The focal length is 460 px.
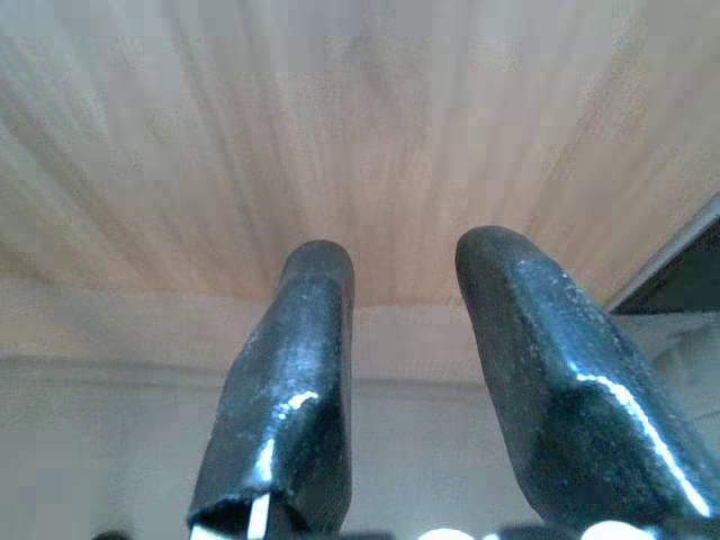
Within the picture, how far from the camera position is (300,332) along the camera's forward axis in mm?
61

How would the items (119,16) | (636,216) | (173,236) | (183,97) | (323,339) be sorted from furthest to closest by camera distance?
(173,236), (636,216), (183,97), (119,16), (323,339)

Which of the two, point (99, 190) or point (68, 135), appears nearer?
point (68, 135)

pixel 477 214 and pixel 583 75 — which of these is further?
pixel 477 214

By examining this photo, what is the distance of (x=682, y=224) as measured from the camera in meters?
0.343

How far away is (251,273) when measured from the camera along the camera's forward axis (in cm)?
45.8

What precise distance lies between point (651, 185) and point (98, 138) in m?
0.392

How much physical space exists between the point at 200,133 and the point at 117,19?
8.0cm

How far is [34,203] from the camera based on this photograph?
1.262 feet

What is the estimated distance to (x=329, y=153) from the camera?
1.018ft

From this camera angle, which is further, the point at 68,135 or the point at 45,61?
the point at 68,135

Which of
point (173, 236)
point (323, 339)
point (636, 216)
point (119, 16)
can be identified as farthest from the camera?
point (173, 236)

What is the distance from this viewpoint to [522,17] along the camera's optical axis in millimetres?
220

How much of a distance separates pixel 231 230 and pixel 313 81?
0.176 m

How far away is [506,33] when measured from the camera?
228 mm

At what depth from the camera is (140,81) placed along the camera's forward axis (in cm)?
27.2

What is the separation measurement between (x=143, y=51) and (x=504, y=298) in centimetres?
26.7

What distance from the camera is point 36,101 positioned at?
0.954 feet

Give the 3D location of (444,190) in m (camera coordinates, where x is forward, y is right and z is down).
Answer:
(0.332, 0.065, -0.055)

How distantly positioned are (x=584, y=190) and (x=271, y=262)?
0.279m

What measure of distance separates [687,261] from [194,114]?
1.348ft

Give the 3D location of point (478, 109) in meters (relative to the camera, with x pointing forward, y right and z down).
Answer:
(0.268, 0.073, -0.094)

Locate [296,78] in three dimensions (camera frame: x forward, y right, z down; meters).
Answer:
(0.261, -0.036, -0.109)
